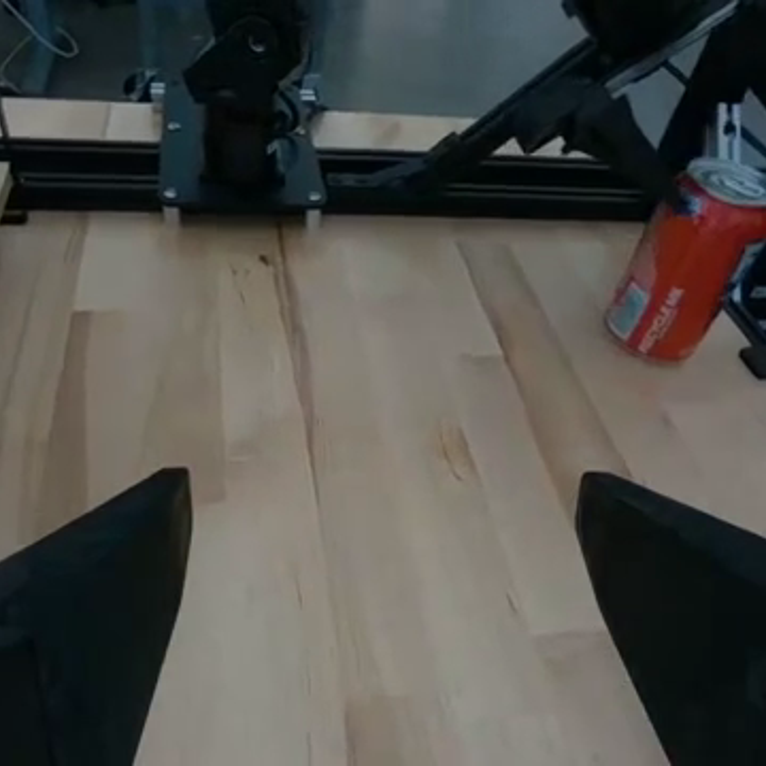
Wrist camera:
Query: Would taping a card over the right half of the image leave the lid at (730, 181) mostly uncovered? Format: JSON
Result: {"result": "no"}
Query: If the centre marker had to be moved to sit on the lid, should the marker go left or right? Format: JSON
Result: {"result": "right"}
